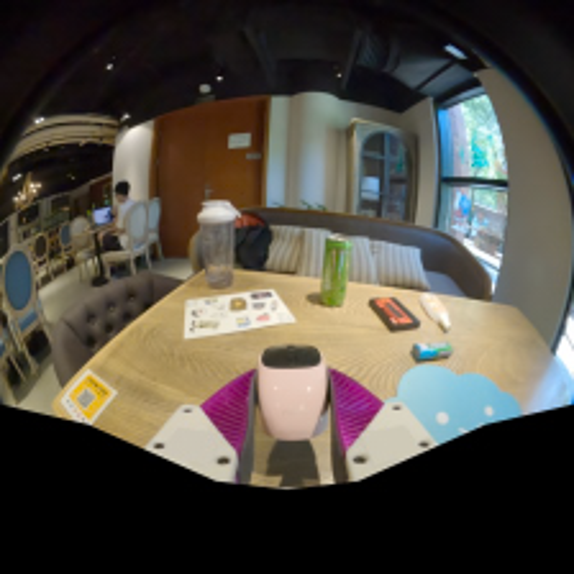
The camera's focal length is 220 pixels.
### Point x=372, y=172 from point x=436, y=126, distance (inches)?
42.4 inches

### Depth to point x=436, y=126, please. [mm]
1526 millimetres

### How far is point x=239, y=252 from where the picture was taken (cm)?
131.7 centimetres

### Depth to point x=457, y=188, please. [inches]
62.5 inches

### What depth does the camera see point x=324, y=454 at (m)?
0.189 metres

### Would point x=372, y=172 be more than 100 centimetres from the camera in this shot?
yes

